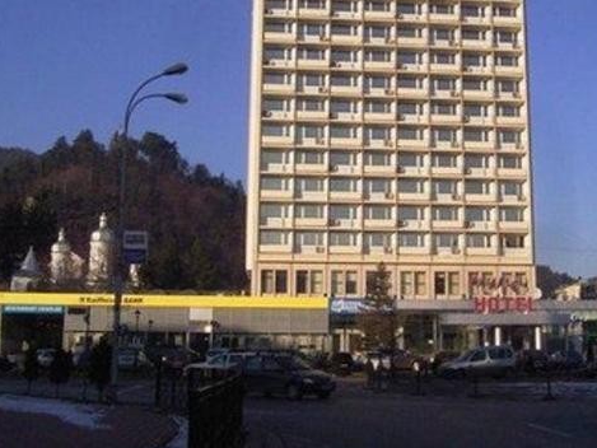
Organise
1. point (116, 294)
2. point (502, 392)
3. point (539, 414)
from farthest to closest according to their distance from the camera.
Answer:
point (502, 392) → point (116, 294) → point (539, 414)

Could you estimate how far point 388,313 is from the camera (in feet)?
262

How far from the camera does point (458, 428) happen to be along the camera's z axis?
21.6m

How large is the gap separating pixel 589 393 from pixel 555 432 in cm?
1678

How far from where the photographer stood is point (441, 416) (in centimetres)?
2541

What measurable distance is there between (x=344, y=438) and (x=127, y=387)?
2400 centimetres

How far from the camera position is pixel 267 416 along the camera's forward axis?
26413 mm

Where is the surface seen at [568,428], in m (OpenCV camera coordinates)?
(5.72, 4.33, 21.44)

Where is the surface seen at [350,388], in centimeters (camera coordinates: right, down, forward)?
(230, 719, 4472)

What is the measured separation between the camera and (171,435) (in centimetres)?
1761

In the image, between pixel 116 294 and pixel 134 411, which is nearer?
pixel 134 411

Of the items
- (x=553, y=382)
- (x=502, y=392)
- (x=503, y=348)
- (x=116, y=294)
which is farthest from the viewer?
(x=503, y=348)

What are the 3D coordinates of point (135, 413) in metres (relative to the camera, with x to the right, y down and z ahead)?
(-3.75, 4.36, 24.05)

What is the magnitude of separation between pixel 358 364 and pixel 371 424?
44.8 meters

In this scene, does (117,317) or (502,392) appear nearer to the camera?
(117,317)

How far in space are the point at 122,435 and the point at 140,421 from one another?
3606 millimetres

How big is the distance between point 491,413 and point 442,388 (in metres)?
15.4

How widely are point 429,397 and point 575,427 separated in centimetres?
1457

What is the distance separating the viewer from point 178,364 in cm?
5555

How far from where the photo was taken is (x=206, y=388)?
9339 millimetres

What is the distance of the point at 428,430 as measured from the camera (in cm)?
2098

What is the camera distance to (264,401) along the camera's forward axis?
111 ft

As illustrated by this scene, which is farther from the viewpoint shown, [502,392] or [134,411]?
[502,392]
